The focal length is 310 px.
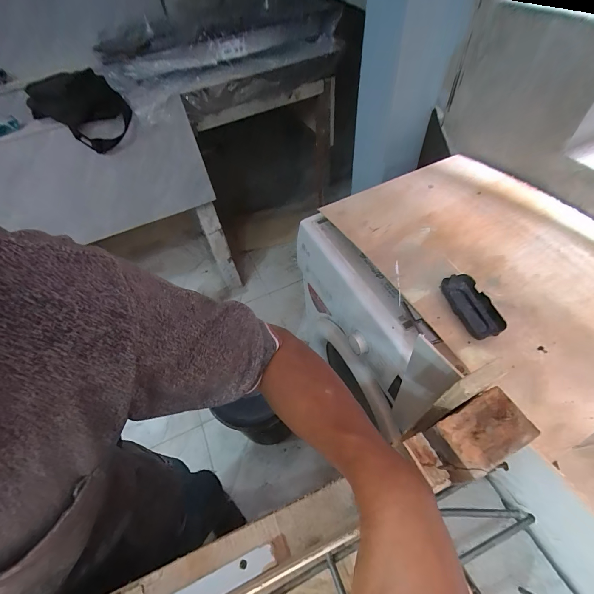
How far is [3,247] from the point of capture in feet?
0.51

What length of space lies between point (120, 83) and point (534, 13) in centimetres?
93.6

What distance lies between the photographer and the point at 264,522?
32.8 cm

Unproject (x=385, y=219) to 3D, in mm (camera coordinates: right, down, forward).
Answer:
(182, -159, 635)

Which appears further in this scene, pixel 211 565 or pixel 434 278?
pixel 434 278

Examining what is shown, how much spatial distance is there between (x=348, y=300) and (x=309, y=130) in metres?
1.05

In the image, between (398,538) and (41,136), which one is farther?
(41,136)

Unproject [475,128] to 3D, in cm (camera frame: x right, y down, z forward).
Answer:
(42.4, -39.9, 73.7)

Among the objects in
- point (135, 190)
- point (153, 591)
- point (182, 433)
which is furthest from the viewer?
point (182, 433)

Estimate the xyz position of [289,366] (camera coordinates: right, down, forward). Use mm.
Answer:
(-7, 68, 306)

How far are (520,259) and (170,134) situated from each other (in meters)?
1.01

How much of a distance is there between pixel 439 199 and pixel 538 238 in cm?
19.5

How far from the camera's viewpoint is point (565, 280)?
0.52 meters

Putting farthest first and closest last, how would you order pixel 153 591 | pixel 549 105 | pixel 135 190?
pixel 135 190, pixel 549 105, pixel 153 591

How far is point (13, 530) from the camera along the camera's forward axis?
0.19 metres

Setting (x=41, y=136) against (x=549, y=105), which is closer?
(x=549, y=105)

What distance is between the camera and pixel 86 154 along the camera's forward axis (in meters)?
0.88

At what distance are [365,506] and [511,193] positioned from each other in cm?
71.2

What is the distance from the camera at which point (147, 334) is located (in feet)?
0.66

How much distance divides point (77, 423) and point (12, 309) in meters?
0.08

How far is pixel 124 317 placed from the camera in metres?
0.19

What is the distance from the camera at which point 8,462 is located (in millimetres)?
171

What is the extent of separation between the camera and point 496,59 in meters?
0.61
